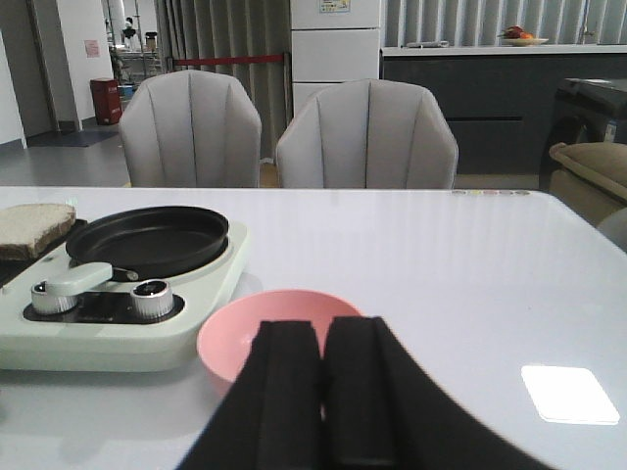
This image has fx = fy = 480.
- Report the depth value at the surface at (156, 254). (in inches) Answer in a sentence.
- In camera coordinates, the surface at (156, 254) has a depth of 20.1 inches.
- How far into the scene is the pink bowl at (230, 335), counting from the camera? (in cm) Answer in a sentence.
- From the viewpoint of this photo, the pink bowl at (230, 335) is 39.2 centimeters away.
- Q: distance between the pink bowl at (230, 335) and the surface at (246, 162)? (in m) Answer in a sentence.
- A straight line from the pink bowl at (230, 335) to the surface at (246, 162) would be 1.394 meters long.
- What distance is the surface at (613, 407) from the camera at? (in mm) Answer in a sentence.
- The z-distance from the camera to the surface at (613, 407) is 372 millimeters.
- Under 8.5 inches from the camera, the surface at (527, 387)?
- Nope.
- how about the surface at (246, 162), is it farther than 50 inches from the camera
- Yep.
